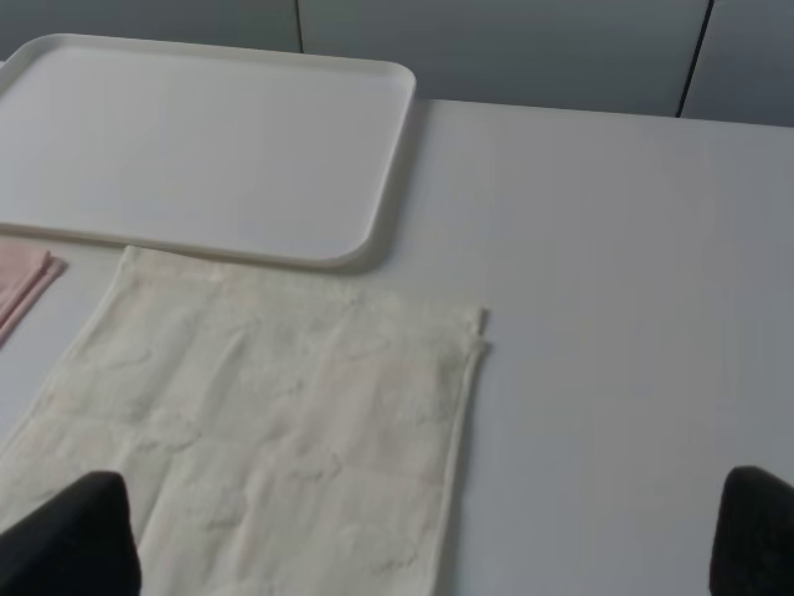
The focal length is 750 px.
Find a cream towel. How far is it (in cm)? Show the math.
Location: (274, 424)
Endpoints: (32, 404), (455, 471)
Size in pixels = sqrt((455 - 32)^2 + (471 - 404)^2) = 428 px
Real size ≈ 24.9 cm
Depth = focal length * real size / size in pixels = 750 * 24.9 / 428 = 43.6 cm
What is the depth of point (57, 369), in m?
0.46
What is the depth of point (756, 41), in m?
0.69
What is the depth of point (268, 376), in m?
0.46
